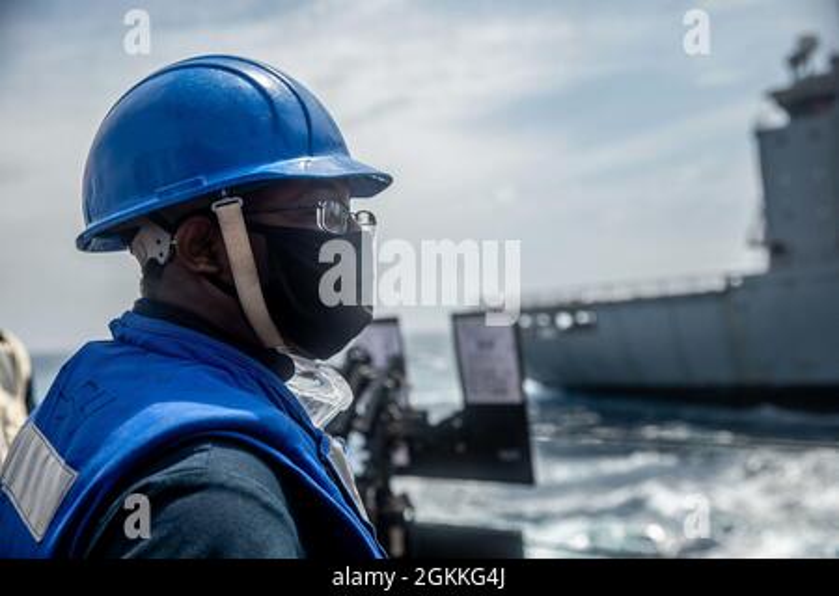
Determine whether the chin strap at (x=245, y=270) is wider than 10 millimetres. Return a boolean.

true

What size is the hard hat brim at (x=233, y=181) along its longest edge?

about 301 millimetres

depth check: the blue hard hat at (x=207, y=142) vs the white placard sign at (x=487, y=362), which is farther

the white placard sign

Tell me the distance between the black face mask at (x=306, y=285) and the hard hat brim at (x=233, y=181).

about 120 millimetres

